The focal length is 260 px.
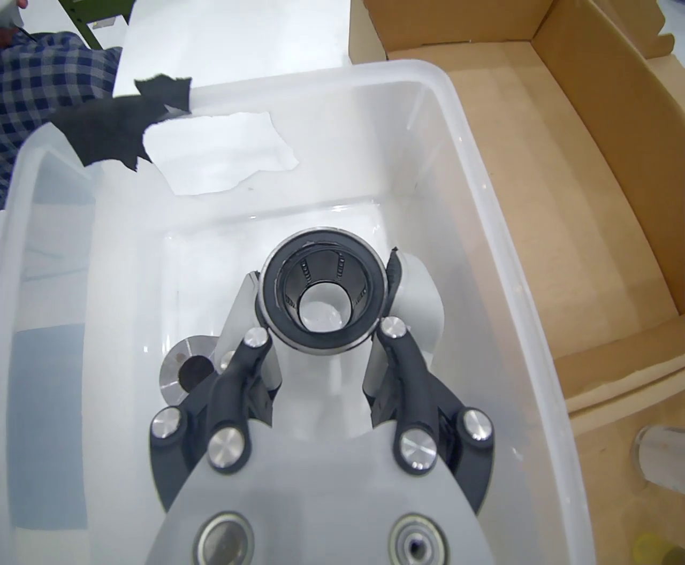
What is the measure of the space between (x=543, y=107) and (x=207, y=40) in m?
0.352

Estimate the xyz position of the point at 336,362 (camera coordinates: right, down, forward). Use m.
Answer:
(0.002, 0.061, 0.173)

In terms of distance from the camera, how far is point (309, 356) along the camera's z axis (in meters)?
0.174

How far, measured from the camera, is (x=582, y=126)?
22.0 centimetres

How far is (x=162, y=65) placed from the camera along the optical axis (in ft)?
0.828

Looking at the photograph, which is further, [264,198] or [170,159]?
[264,198]

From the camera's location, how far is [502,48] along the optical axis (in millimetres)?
248

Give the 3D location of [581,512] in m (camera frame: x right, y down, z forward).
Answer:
(0.078, 0.075, 0.068)

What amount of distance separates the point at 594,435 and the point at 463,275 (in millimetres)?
170

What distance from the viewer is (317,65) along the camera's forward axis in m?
0.247

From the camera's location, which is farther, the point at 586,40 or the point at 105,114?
the point at 586,40

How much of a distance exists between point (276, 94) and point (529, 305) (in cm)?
13.2

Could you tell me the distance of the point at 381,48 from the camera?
163mm

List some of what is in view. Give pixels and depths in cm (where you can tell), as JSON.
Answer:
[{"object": "metal disc", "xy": [173, 369], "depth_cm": 12.4}, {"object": "black ring-ended cylindrical bearing", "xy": [375, 294]}, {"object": "clear plastic bin", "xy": [465, 139]}]

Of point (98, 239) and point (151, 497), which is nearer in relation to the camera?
point (151, 497)

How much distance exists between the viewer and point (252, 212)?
7.65 inches

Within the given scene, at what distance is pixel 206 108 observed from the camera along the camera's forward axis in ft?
0.366

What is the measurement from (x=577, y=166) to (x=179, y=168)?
1.025 ft
